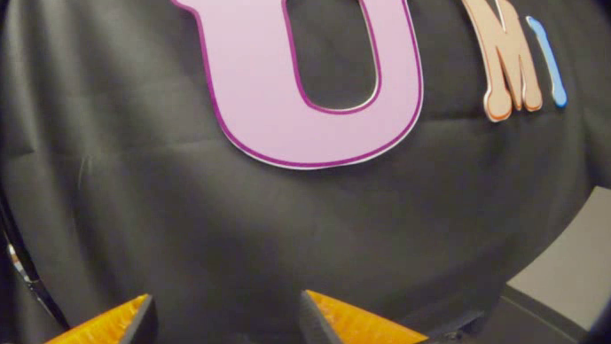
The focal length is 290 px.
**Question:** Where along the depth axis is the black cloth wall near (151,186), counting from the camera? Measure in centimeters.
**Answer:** Looking through the camera, the black cloth wall near (151,186) is about 26cm away.

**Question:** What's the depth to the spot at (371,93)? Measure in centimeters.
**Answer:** The camera sees the spot at (371,93) at a depth of 31cm.

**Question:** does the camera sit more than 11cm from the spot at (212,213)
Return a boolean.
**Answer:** true

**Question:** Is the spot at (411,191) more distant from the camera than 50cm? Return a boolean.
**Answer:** false

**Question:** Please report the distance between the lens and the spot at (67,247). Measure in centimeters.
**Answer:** The distance between the lens and the spot at (67,247) is 23cm.

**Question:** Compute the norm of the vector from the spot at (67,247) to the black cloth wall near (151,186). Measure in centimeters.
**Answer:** The distance separating the spot at (67,247) and the black cloth wall near (151,186) is roughly 13cm.

